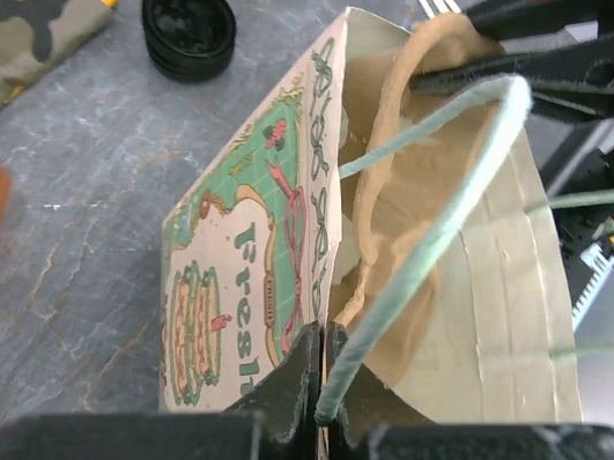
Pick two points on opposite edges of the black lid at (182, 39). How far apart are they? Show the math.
True size ~ 8.3 cm
Edges: (146, 39), (234, 39)
Size in pixels = 234 - 146 = 88 px
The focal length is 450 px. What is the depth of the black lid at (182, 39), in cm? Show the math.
Depth = focal length * true size / size in pixels = 450 * 8.3 / 88 = 42.4 cm
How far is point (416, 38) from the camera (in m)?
0.15
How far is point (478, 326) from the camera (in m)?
0.26
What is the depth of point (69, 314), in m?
0.38
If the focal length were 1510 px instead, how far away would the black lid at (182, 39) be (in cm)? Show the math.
Depth = focal length * true size / size in pixels = 1510 * 8.3 / 88 = 142.4 cm
